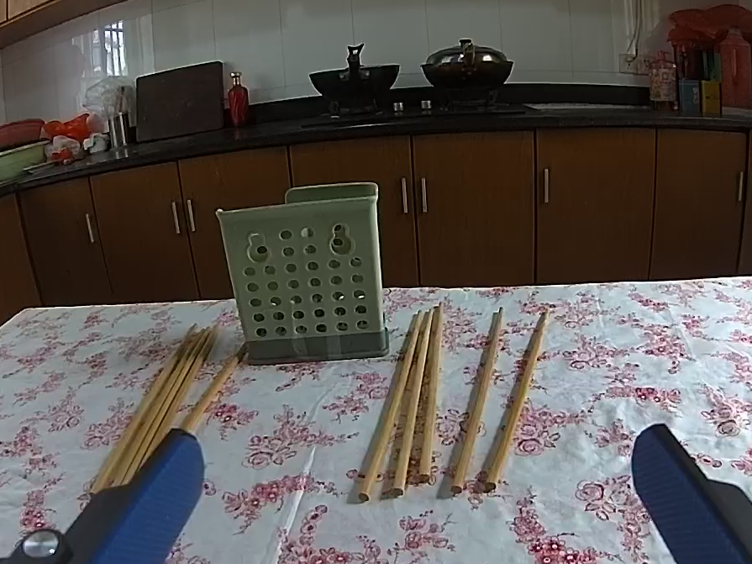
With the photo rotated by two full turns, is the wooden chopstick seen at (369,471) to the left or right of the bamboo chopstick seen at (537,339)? left
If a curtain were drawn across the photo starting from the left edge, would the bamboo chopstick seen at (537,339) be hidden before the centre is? no
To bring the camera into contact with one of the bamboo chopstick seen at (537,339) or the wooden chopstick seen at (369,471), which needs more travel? the bamboo chopstick
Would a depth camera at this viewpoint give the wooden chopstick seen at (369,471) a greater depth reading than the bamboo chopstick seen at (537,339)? no
